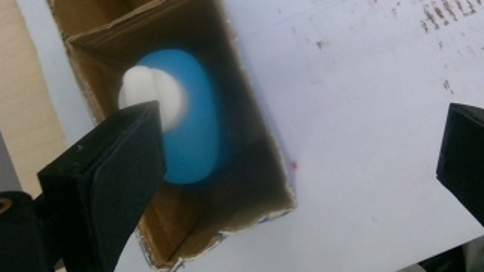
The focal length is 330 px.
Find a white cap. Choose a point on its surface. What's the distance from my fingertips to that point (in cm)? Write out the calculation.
Where the fingertips would meet: at (296, 127), depth ≈ 11.4 cm
White cap: at (151, 85), depth ≈ 15.6 cm
Forward = object depth - fingertip depth = 15.6 - 11.4 = 4.2 cm
Right of the fingertips ≈ -6.6 cm
Down from the fingertips ≈ -1.7 cm
Distance = √(forward² + right² + down²) = √(4.2² + (-6.6)² + (-1.7)²) = 8.0 cm
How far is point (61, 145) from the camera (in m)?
0.378
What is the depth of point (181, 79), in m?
0.178
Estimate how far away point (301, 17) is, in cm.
35.9
